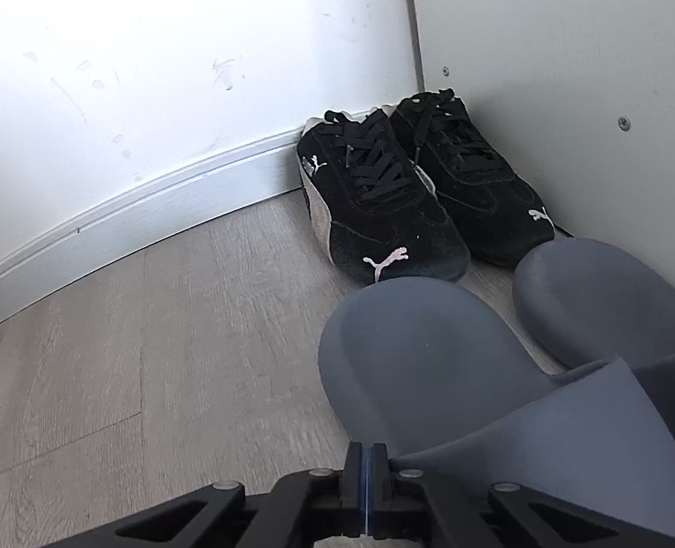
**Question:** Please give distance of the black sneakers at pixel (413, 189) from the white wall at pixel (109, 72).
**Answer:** Somewhere around 33.6 cm.

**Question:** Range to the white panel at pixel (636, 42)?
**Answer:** The depth is 20.0 cm.

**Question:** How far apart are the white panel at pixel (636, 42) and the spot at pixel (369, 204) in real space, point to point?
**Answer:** Best guess: 22.1 cm.

